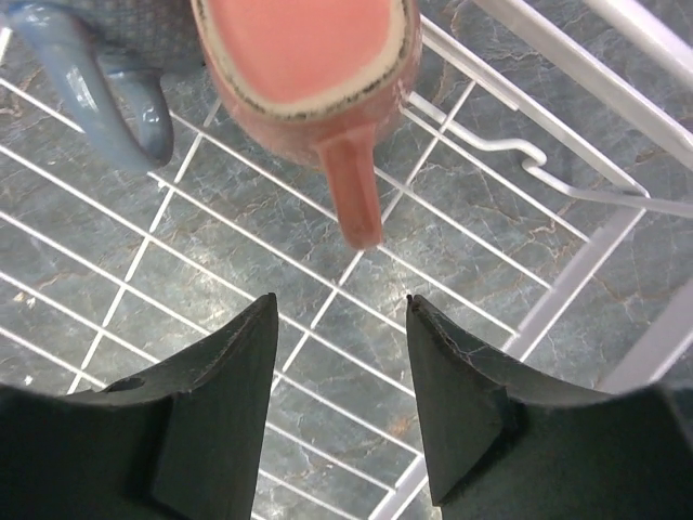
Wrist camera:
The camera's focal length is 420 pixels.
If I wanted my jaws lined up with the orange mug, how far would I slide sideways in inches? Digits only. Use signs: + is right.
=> -0.2
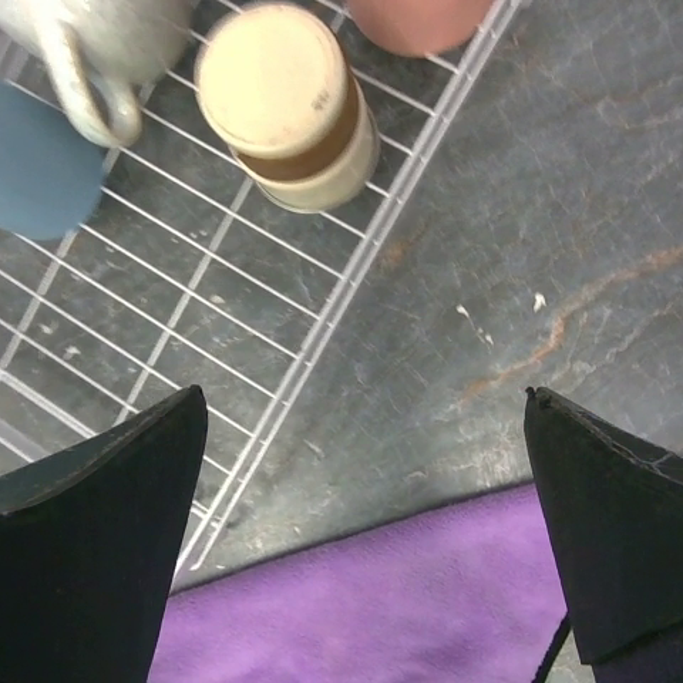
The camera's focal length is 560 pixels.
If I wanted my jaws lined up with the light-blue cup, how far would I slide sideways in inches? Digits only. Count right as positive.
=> -6.9
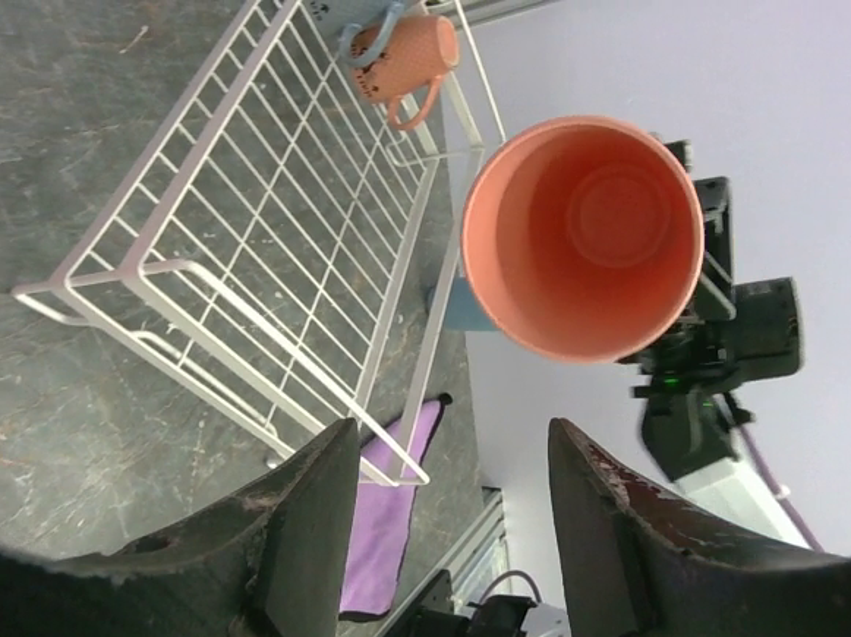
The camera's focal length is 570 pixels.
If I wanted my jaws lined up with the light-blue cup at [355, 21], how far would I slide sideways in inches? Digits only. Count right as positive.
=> -3.2
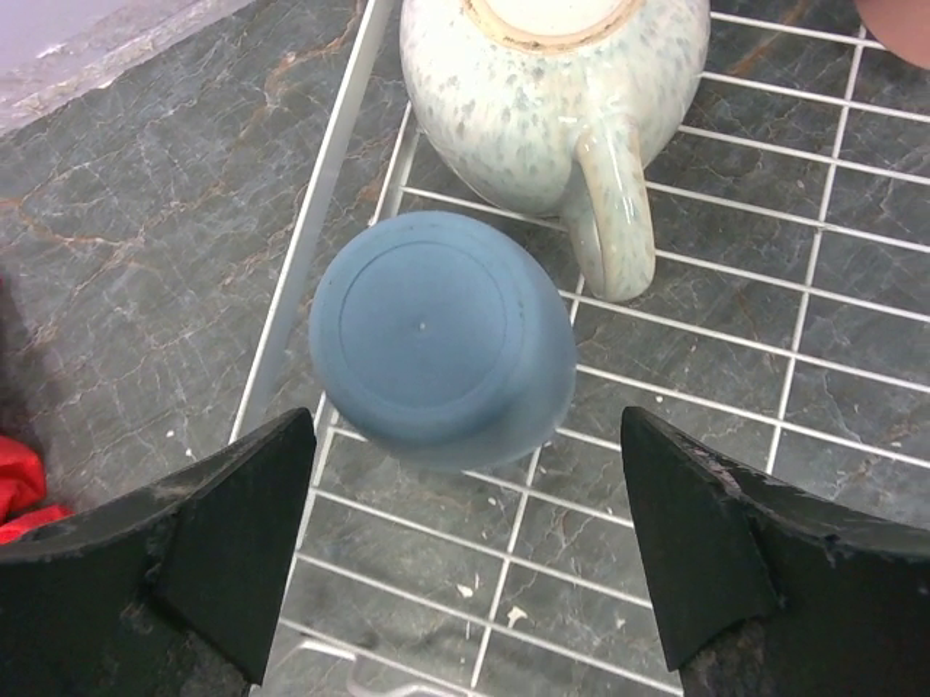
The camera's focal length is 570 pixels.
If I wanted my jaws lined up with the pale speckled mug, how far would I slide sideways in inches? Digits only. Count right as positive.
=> 0.9
